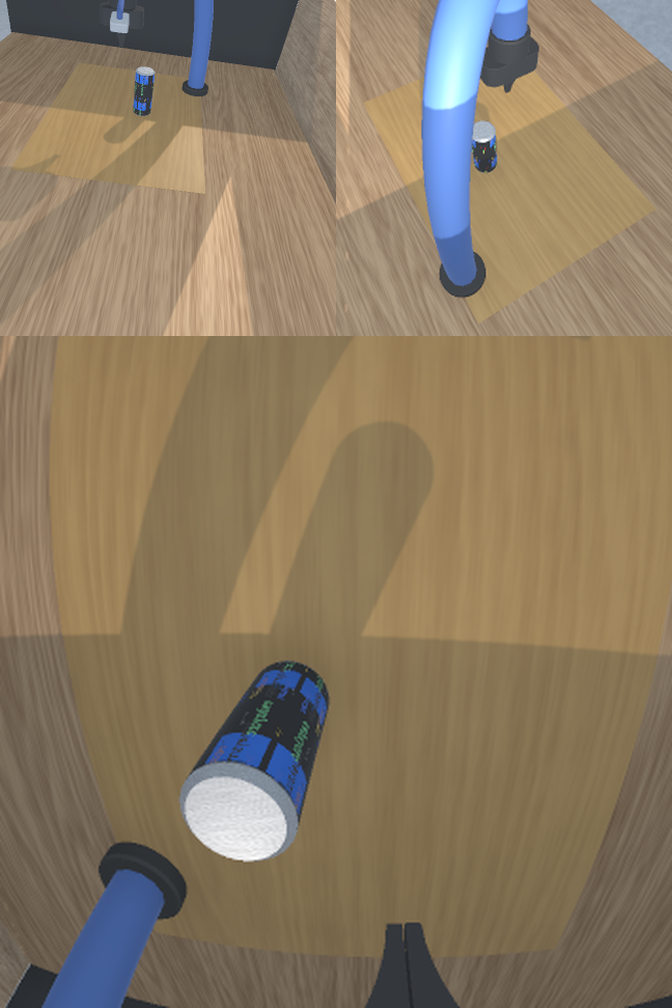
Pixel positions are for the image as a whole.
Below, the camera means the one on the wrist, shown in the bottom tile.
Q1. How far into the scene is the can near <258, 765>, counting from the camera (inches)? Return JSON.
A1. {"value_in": 6.9}

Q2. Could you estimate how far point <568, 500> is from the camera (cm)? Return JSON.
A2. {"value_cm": 24.0}

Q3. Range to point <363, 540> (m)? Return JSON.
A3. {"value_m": 0.264}

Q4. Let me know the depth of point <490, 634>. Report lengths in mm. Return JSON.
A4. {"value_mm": 276}

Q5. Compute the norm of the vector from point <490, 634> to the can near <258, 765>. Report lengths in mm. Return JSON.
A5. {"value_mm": 175}

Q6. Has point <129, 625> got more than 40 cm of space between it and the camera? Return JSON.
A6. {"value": false}

